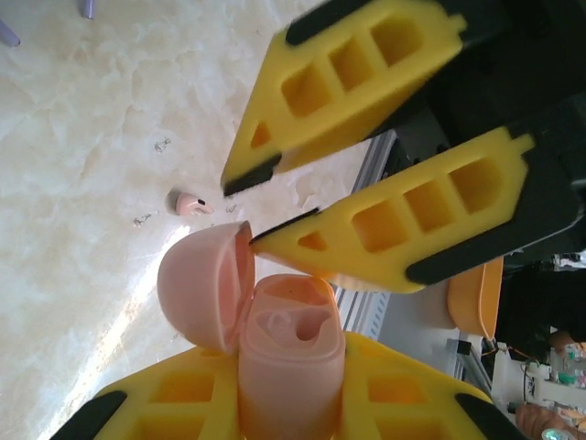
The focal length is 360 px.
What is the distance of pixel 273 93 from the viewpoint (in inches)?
3.27

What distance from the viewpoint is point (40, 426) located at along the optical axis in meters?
0.19

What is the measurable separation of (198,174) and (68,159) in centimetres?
8.9

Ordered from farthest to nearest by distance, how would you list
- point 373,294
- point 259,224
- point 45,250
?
point 373,294 > point 259,224 > point 45,250

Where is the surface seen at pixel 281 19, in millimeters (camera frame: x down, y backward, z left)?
(-197, -346, 5)

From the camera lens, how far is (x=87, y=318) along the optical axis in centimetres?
20.9

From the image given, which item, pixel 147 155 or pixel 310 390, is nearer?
pixel 310 390

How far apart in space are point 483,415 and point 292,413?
3.3 cm

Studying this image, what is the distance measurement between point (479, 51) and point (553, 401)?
3.547ft

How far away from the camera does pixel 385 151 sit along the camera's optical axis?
502 mm

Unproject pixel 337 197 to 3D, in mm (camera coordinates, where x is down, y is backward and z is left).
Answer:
(-29, -417, -58)

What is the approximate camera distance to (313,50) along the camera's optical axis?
0.269 ft

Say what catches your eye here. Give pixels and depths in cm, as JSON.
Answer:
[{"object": "open pink case", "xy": [291, 368], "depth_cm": 6.3}]

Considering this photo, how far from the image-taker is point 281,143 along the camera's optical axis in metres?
0.08

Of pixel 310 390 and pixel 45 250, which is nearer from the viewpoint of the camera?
pixel 310 390

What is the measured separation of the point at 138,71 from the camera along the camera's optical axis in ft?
0.77

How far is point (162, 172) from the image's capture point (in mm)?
248

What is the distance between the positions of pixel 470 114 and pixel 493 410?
0.275ft
